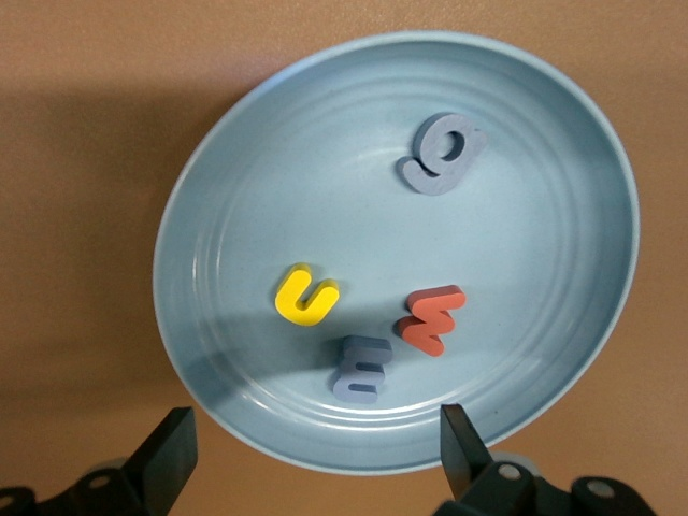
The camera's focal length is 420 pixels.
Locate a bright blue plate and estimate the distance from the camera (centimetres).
(215, 230), 16 cm
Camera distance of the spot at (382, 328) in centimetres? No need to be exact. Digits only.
20
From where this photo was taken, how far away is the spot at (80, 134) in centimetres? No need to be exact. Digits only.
15
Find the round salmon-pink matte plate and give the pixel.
no round salmon-pink matte plate visible
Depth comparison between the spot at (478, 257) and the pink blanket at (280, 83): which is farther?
not visible
